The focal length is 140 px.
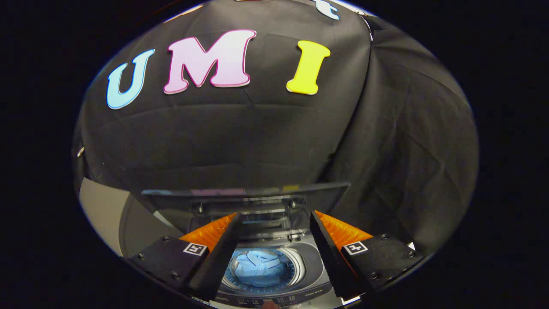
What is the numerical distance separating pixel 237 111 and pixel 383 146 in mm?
691

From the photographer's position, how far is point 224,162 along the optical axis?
2.206 feet

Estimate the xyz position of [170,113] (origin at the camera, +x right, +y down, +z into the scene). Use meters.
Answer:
(-0.455, -0.226, 0.438)

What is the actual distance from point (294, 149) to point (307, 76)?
42.0 centimetres

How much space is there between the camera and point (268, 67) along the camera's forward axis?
1.422 feet

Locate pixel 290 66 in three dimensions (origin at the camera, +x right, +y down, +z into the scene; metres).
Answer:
(0.052, -0.435, 0.444)

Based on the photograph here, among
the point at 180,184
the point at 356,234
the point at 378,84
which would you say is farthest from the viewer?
the point at 180,184

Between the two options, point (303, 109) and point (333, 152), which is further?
point (333, 152)

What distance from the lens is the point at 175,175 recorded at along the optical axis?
2.089ft

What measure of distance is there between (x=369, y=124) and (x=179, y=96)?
34.59 inches

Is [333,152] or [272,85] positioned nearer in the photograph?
[272,85]

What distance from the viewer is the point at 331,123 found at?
0.668 metres

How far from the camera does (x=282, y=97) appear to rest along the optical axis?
53.1cm

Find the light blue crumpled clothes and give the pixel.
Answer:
(259, 268)

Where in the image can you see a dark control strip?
(277, 299)

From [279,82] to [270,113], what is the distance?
0.161 metres

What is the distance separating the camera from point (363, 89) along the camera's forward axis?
54.4 centimetres

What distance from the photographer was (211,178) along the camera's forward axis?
2.352ft

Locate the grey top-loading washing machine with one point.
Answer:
[311,262]

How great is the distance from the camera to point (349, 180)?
746 mm
